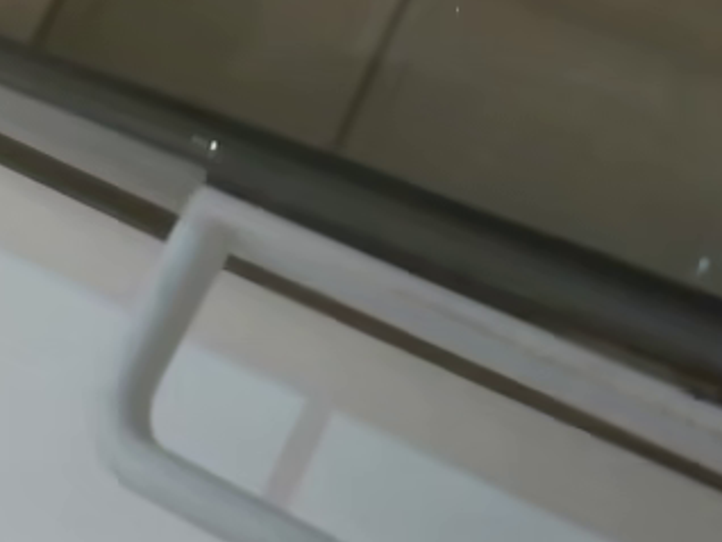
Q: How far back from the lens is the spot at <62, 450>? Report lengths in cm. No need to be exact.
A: 23 cm
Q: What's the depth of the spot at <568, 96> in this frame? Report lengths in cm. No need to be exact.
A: 22 cm
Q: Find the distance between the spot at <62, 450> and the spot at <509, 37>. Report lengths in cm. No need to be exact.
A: 10 cm
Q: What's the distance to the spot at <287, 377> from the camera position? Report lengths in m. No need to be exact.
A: 0.22 m
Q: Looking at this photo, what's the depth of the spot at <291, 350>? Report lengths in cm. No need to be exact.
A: 22 cm
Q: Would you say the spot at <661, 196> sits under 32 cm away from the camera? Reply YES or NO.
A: YES
